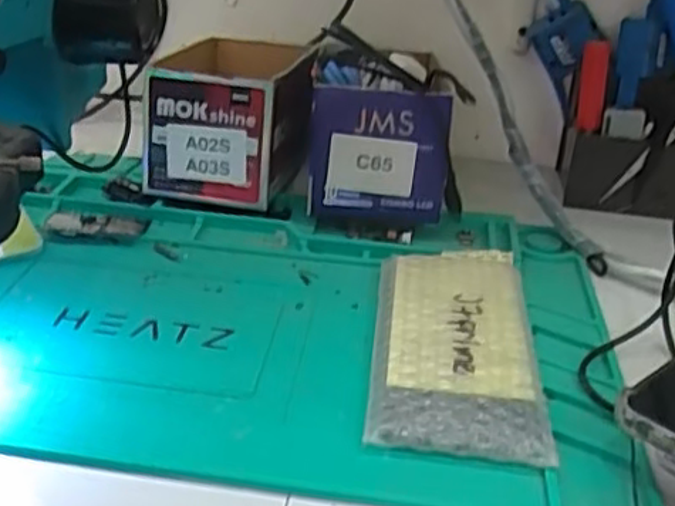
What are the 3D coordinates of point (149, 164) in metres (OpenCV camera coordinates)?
(-0.136, -0.064, 0.599)

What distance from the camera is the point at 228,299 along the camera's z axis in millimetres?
525

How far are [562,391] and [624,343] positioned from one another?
64 mm

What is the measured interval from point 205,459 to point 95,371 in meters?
0.09

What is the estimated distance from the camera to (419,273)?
0.52 metres

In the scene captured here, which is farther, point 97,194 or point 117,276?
point 97,194

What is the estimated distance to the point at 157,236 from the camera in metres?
0.58

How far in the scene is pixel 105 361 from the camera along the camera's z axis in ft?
1.50

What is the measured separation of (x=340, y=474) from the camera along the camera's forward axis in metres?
0.39

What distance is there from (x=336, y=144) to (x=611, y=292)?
0.21 metres

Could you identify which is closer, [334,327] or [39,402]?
[39,402]

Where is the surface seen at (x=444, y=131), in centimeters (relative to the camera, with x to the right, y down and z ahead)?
(7.3, -8.4, 57.8)

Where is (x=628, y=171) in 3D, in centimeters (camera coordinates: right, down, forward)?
(22.5, -6.3, 65.6)

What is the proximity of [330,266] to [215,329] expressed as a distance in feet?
0.34

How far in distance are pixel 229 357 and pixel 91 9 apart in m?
0.20

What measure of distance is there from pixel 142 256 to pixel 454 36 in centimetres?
34.8

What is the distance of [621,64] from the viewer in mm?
658

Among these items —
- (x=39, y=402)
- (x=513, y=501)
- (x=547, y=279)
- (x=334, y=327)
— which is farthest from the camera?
(x=547, y=279)

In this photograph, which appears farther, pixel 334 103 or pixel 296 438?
pixel 334 103

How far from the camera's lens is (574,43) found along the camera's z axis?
2.190 ft

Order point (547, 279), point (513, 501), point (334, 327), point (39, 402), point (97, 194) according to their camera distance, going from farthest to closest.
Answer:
point (97, 194) > point (547, 279) > point (334, 327) > point (39, 402) > point (513, 501)

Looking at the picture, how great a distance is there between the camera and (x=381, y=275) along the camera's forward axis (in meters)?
0.54

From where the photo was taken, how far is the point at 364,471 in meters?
0.39
